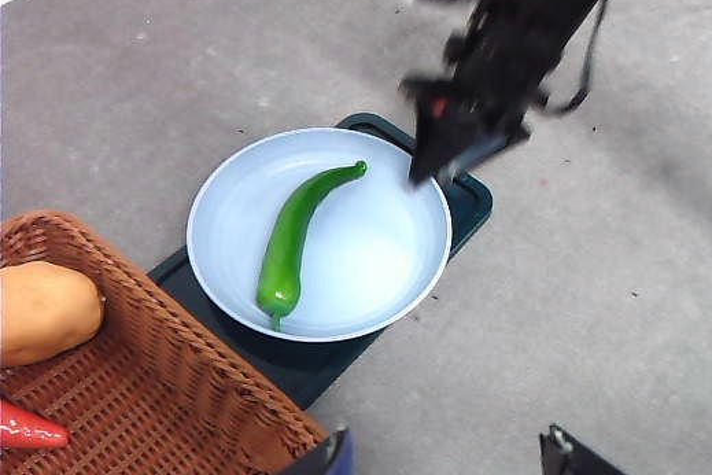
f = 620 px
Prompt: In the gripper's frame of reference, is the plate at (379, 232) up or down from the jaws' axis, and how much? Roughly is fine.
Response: Move the gripper 4 cm down.

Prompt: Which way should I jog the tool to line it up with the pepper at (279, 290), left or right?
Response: Pretty sure it's left.

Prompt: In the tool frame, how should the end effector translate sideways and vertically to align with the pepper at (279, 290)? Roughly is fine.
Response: Move 12 cm left and 7 cm down.

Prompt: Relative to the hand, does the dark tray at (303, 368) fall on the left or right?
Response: From what I can see, left.

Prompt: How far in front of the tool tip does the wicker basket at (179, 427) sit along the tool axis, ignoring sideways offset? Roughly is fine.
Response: The wicker basket at (179, 427): 25 cm.

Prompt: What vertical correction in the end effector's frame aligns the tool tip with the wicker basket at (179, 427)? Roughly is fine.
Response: Go 14 cm down.

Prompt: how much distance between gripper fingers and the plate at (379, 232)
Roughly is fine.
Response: Close to 41 cm.

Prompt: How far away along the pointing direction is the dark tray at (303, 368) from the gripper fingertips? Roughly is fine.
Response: About 30 cm.

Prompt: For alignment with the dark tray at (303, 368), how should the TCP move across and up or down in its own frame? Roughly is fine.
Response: Go 11 cm left and 12 cm down.

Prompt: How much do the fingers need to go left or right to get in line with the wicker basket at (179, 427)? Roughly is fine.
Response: Something like 18 cm left.

